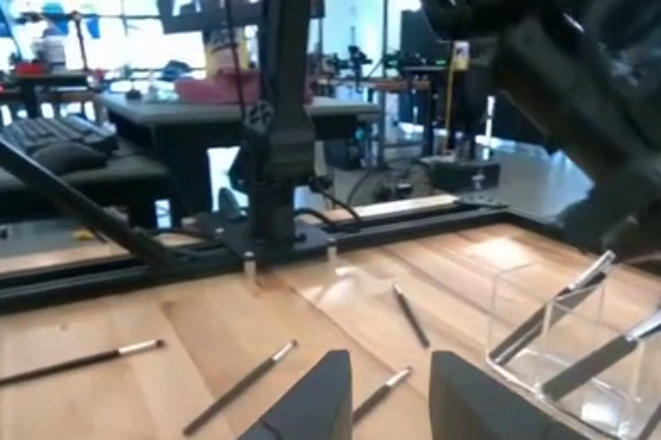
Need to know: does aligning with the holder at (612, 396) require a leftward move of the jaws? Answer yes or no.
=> no
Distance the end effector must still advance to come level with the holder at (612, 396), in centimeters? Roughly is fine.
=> 26
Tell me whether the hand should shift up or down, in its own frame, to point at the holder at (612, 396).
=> down
